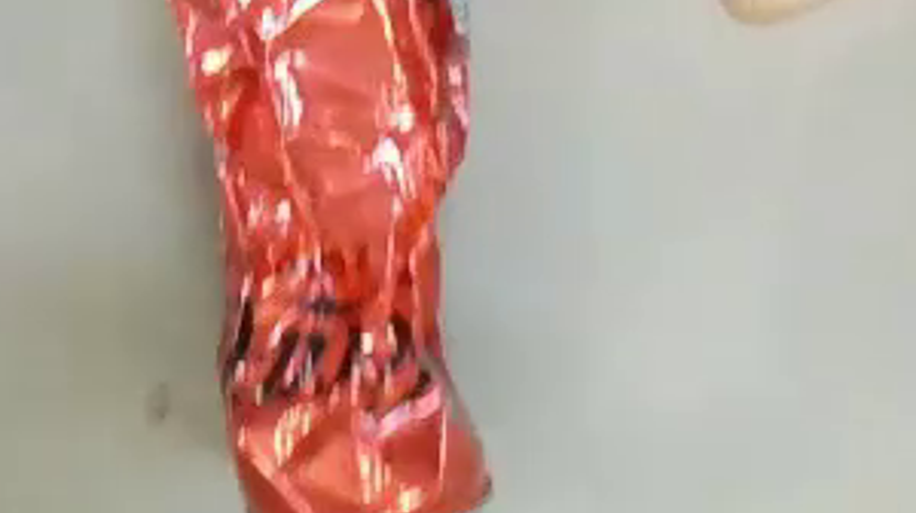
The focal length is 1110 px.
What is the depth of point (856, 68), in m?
0.252
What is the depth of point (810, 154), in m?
0.256
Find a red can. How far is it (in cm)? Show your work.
Position in the image: (328, 291)
Edges: (221, 216), (451, 184)
Span in the image = √((451 - 221)² + (216 - 184)²) = 232 px
Real span ≈ 4.2 cm
Distance = focal length · real span / span in the image = 1110 · 4.2 / 232 = 20.1 cm
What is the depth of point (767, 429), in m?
0.272
